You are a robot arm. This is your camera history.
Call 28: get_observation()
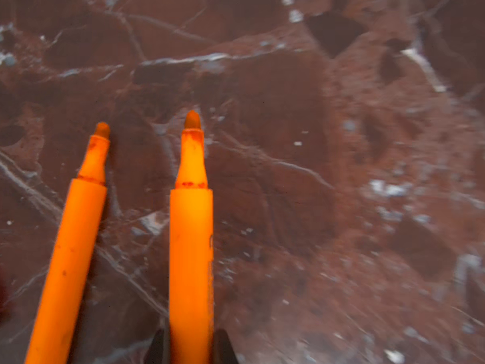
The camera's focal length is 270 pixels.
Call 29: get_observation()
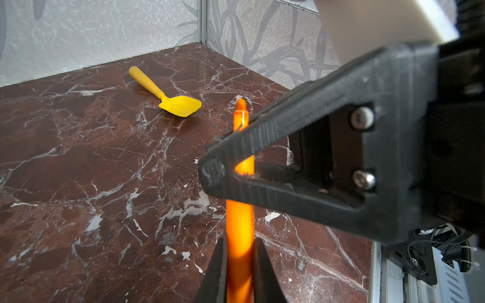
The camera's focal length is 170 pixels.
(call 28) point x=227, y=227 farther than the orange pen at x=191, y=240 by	4 cm
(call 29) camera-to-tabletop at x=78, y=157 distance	27 cm
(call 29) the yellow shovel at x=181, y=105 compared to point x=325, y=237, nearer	point x=325, y=237
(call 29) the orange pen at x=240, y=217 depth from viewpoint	8 cm
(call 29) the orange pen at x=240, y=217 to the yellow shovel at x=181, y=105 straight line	36 cm
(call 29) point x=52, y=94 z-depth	35 cm
